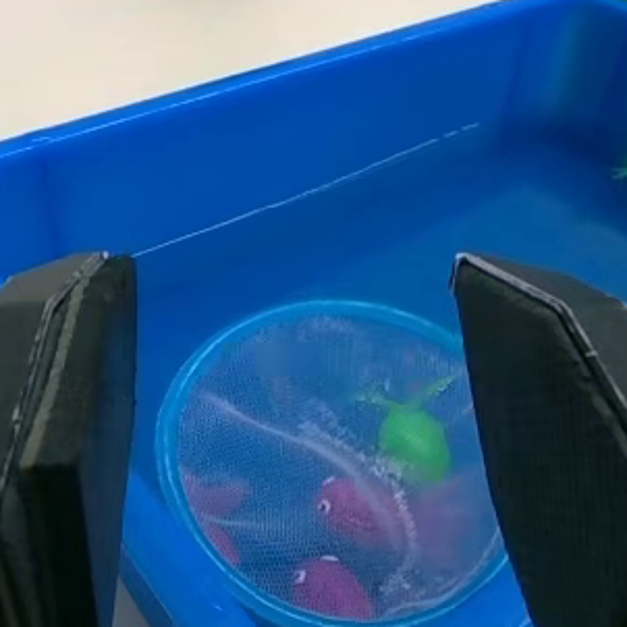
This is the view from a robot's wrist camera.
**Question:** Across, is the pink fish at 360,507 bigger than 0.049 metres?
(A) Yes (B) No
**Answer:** (B)

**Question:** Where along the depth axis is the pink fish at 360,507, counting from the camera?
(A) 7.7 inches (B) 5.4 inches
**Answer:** (A)

